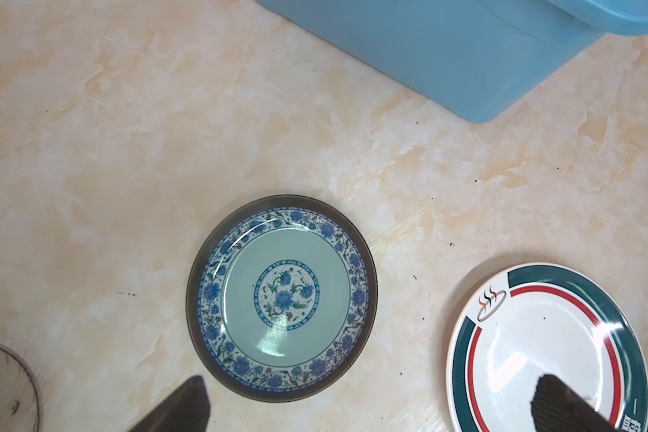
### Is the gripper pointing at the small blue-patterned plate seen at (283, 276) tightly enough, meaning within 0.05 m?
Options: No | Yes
No

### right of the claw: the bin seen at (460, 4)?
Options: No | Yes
Yes

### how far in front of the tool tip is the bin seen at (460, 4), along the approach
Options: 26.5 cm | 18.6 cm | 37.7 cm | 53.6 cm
18.6 cm

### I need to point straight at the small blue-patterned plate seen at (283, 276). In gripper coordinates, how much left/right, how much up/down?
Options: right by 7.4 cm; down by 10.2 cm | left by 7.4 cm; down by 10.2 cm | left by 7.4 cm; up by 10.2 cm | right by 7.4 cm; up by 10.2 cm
left by 7.4 cm; down by 10.2 cm

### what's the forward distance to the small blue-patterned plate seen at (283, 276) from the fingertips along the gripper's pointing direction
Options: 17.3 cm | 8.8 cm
17.3 cm

